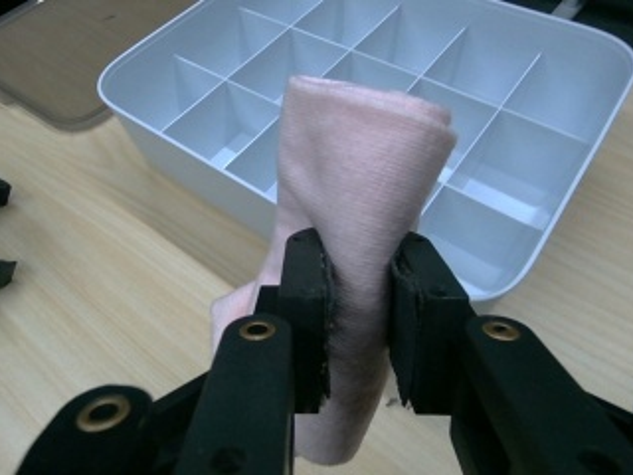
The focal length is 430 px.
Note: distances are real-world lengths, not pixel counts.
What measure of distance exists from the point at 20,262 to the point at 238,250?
166mm

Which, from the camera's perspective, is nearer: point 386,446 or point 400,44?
point 386,446

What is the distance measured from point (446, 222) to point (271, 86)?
19.8cm

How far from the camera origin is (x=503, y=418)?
0.055 meters

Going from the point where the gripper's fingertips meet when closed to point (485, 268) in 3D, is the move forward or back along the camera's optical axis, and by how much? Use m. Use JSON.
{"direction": "forward", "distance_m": 0.174}

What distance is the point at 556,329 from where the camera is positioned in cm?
26.6

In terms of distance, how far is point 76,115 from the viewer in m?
0.398

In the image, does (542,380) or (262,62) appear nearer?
(542,380)

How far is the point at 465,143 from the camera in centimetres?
33.3

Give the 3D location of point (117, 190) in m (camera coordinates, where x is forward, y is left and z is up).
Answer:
(0.350, 0.162, 0.038)

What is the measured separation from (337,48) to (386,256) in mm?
299

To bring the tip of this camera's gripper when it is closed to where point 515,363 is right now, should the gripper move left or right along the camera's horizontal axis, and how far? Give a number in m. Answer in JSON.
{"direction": "right", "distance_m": 0.019}

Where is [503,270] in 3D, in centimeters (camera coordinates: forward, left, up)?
(27.8, -12.1, -2.1)

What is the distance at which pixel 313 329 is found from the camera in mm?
74

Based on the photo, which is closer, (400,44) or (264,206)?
(264,206)

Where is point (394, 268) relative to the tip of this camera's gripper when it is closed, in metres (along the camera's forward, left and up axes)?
(-0.025, -0.007, 0.002)

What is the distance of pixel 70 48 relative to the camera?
0.457 m

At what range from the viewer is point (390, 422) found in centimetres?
24.5

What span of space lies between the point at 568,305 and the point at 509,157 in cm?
11.2

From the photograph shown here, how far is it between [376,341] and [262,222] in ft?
0.642

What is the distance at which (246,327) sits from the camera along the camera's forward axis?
68 mm

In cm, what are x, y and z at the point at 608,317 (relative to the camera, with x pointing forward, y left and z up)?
(26.9, -18.4, -5.1)

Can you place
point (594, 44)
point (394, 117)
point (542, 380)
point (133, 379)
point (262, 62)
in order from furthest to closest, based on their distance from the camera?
point (262, 62) > point (594, 44) > point (133, 379) > point (394, 117) > point (542, 380)

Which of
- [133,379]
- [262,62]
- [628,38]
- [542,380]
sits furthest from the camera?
[628,38]

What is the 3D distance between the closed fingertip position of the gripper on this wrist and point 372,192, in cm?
3.5

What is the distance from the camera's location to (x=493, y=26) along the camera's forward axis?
0.332 metres

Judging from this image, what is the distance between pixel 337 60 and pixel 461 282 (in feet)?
0.665
